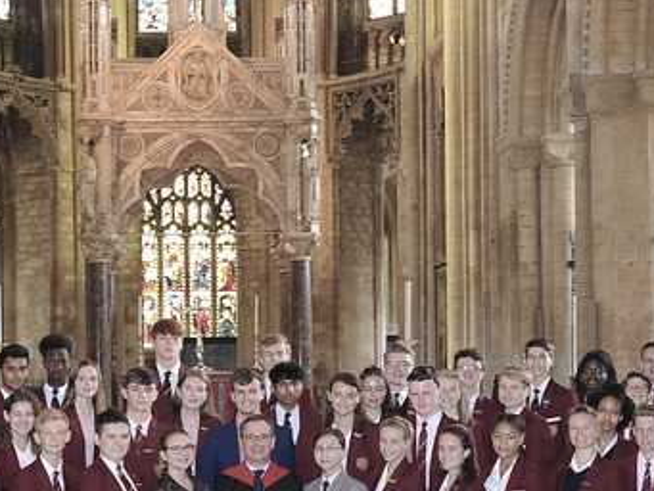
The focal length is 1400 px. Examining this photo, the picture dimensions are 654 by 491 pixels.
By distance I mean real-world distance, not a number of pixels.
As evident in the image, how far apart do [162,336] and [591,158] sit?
28.4 ft

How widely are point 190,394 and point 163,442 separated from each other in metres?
0.68

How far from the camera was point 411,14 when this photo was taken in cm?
2611

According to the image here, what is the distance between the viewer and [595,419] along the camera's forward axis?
6735mm

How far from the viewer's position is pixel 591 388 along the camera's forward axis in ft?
27.6

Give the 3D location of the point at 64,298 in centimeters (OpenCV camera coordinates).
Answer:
(-528, 105, 2795)

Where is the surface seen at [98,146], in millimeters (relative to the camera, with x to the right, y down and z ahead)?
(-3630, -1573, 22308)

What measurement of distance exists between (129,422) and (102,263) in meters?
15.7

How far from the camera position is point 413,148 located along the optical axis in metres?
25.9

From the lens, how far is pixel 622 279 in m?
14.9

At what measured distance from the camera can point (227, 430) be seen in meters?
6.54

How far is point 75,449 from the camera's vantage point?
6.82 metres

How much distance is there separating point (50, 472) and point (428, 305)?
18.2 metres

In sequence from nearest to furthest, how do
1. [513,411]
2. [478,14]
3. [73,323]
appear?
[513,411] < [478,14] < [73,323]

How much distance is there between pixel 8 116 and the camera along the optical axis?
93.8 feet

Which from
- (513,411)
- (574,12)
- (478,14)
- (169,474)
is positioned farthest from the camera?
(478,14)

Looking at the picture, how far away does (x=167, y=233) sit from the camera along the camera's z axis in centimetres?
2981

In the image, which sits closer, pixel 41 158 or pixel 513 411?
pixel 513 411

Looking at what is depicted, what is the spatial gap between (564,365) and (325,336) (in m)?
11.7

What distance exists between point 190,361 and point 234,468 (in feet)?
68.6

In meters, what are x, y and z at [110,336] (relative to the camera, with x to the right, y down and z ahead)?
(-3.55, 1.49, 22.83)

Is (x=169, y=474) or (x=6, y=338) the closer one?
(x=169, y=474)
